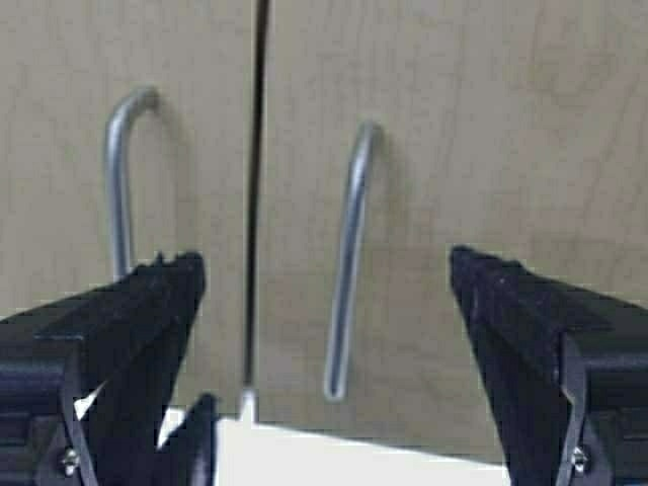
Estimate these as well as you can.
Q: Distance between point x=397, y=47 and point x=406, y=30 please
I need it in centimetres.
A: 0.6
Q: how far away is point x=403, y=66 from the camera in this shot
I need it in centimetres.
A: 20.0
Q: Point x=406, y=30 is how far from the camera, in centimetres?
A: 19.4
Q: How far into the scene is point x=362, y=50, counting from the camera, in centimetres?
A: 19.9
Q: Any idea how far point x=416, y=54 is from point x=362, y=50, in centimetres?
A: 1.6
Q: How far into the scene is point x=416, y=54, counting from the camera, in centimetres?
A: 19.7
